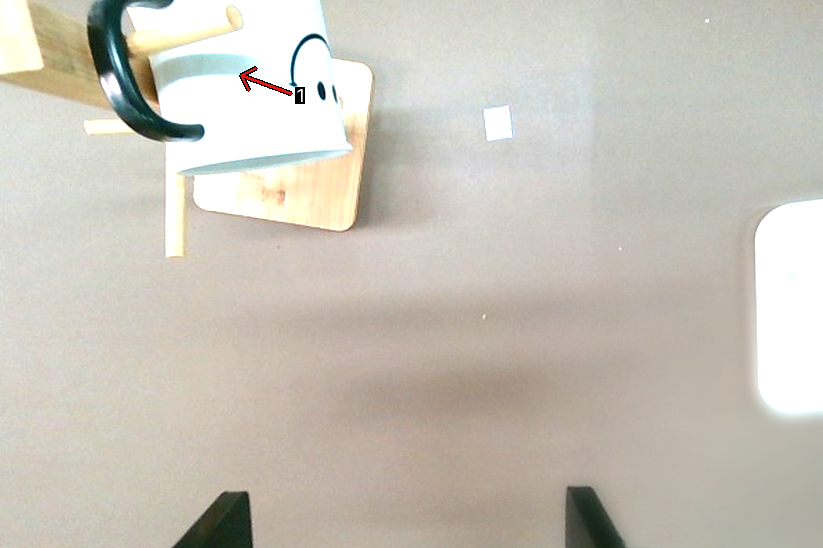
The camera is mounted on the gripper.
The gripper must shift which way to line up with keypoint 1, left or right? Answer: Should be left.
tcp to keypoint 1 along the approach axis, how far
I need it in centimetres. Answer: Roughly 9.0 cm.
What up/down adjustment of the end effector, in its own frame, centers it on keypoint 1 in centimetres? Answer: That's 15.7 cm up, gripper frame.
